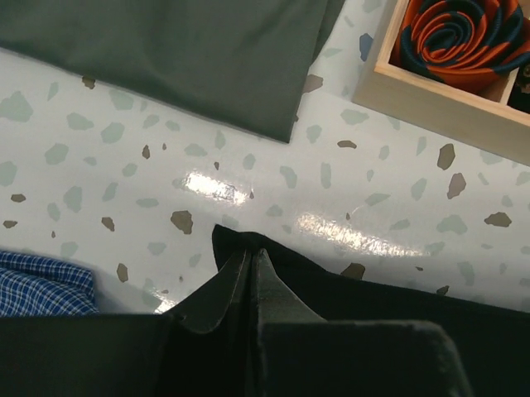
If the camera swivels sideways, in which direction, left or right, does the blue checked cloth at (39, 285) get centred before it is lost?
left
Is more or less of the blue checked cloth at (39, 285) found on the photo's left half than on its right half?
more
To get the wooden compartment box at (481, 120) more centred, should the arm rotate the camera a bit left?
no
